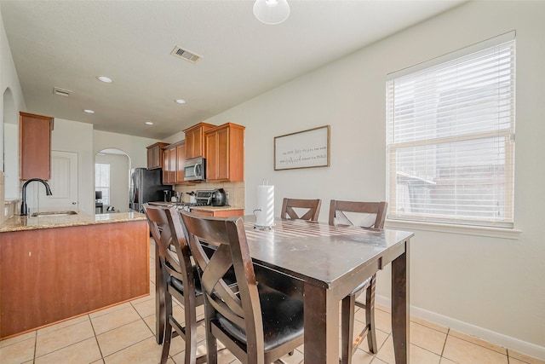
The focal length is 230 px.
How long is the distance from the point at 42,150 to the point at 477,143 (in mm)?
5028

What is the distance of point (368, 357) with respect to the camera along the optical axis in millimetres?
1575

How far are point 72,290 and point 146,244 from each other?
2.12 feet

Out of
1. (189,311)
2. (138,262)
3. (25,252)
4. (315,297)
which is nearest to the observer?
(315,297)

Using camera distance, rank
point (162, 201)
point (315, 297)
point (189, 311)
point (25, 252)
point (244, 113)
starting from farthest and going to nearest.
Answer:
point (162, 201)
point (244, 113)
point (25, 252)
point (189, 311)
point (315, 297)

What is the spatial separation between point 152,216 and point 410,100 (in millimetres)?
2323

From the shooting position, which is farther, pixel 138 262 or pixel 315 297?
pixel 138 262

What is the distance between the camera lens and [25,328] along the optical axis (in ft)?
5.96

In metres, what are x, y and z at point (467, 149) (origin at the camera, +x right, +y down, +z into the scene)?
(1.54, -0.26, 1.85)

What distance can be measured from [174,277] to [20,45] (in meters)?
2.78

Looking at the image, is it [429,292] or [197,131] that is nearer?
[429,292]

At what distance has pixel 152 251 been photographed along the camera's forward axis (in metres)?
4.25

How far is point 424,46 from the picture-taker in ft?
6.67

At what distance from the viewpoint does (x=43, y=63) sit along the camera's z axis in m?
2.61

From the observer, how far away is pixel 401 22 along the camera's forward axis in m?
2.03

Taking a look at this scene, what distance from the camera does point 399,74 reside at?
218 cm

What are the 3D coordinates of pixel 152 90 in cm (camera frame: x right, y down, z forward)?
(-173, -132, 338)

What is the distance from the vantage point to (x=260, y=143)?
3.57 m

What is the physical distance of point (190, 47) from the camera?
2.35 m

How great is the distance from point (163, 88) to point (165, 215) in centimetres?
279

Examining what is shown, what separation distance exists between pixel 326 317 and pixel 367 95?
2247 millimetres

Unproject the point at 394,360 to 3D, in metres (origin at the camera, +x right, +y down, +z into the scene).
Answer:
(0.80, 1.17, 1.53)
